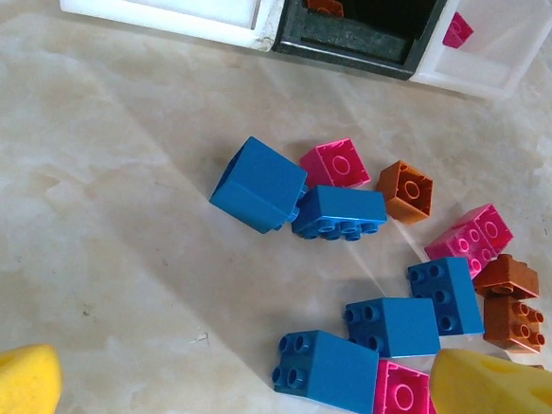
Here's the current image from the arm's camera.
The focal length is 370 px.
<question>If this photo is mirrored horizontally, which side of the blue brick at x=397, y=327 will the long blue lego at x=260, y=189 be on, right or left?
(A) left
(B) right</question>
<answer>B</answer>
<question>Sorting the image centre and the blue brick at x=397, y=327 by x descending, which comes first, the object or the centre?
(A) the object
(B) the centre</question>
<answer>A</answer>
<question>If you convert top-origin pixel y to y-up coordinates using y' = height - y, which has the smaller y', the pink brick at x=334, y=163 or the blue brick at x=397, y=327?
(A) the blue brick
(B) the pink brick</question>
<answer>A</answer>
